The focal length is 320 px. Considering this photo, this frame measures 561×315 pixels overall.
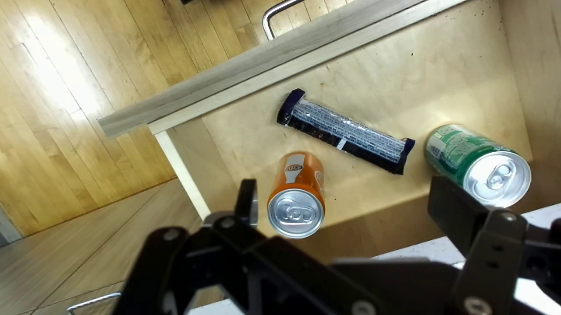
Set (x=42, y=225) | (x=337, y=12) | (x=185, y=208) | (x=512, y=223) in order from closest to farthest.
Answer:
(x=512, y=223) < (x=337, y=12) < (x=185, y=208) < (x=42, y=225)

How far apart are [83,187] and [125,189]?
173 millimetres

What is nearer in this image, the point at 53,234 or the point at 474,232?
the point at 474,232

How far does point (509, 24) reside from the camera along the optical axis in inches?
12.31

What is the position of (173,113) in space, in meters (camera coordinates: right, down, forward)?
(-0.098, -0.040, 0.288)

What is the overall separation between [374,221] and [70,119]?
3.968ft

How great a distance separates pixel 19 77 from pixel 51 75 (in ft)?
0.412

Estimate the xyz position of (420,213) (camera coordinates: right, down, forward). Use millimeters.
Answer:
(171, 70, 400)

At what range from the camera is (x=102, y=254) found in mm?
710

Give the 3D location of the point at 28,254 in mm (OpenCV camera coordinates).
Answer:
(-811, 311, 1027)

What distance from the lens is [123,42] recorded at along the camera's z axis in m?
1.083

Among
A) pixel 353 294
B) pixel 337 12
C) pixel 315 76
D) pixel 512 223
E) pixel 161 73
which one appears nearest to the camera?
pixel 353 294

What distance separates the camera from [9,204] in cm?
132.4

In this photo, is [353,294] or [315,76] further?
[315,76]

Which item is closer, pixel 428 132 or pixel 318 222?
pixel 318 222

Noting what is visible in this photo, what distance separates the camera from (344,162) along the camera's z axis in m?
0.388

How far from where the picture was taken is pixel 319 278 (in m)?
0.081

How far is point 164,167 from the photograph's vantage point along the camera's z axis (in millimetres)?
1206

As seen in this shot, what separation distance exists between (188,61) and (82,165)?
597mm

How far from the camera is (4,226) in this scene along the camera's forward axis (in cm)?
134.5

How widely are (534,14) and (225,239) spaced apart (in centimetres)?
32.0

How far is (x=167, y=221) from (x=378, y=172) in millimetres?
530

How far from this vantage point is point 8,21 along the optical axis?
3.605ft
